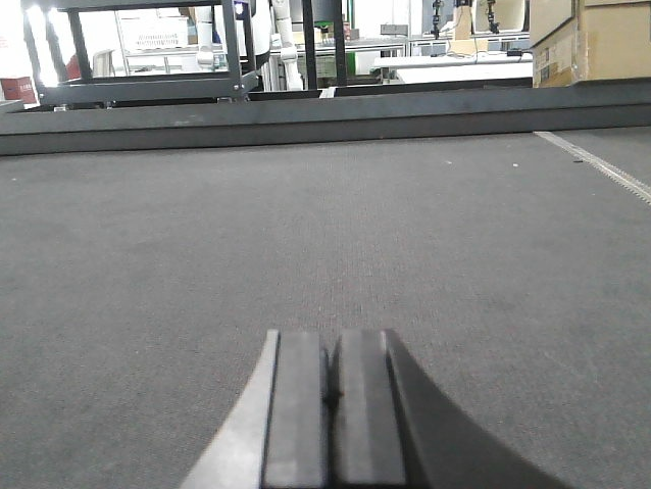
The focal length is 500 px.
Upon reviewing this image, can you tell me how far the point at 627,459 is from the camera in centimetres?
25.9

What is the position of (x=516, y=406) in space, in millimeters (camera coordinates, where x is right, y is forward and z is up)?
(110, 298, -94)

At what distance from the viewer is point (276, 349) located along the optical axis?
105 millimetres

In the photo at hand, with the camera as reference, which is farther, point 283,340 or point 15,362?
point 15,362

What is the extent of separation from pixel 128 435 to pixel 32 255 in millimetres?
332

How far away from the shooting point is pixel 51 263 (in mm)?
520

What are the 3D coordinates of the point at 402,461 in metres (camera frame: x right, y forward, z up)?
(0.012, 0.077, -0.033)

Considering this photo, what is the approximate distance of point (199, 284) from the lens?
46.0cm

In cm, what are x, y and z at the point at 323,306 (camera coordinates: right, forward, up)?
(-0.1, 41.0, -5.0)

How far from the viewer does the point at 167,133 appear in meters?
0.938

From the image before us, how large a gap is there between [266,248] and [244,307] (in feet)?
0.387

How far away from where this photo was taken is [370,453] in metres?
0.079

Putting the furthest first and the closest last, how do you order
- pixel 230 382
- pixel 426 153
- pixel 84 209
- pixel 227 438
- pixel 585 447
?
pixel 426 153, pixel 84 209, pixel 230 382, pixel 585 447, pixel 227 438

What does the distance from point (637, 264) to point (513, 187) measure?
224 millimetres

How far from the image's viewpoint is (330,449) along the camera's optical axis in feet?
0.267

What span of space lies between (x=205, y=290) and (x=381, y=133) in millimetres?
570

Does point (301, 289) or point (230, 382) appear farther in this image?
point (301, 289)

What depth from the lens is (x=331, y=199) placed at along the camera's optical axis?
0.649m

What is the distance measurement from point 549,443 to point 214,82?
151.4cm

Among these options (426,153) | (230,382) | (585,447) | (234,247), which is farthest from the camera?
(426,153)

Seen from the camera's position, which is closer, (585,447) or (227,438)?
(227,438)

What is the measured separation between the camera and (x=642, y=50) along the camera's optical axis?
82.8cm

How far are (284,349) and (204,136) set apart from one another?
2.912 feet
